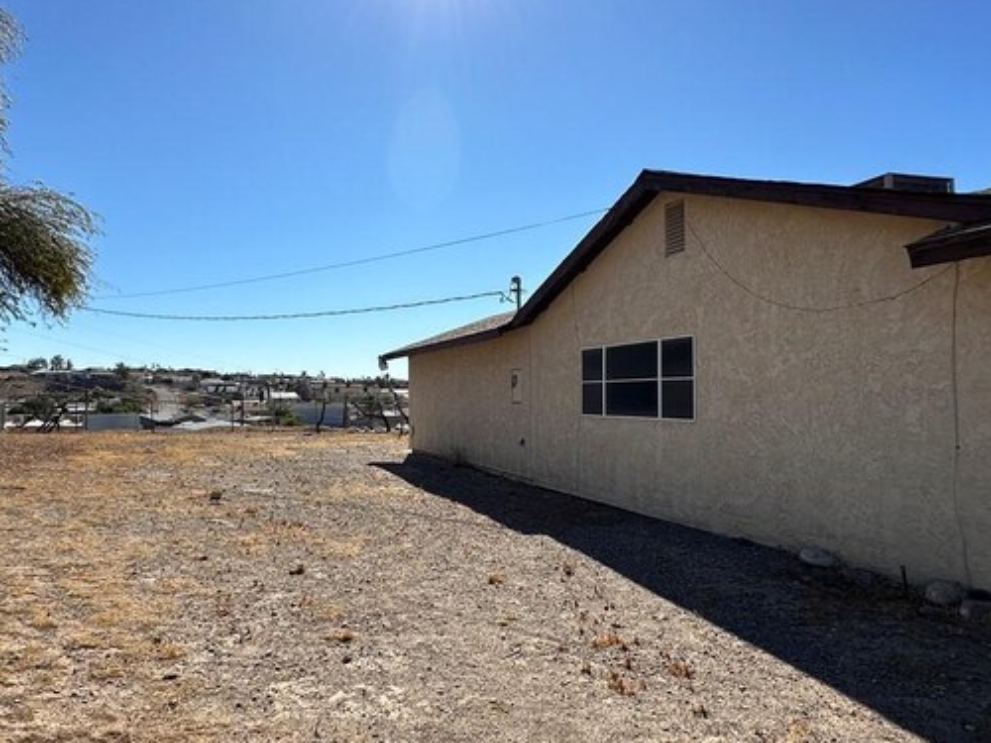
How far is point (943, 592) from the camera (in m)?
6.107
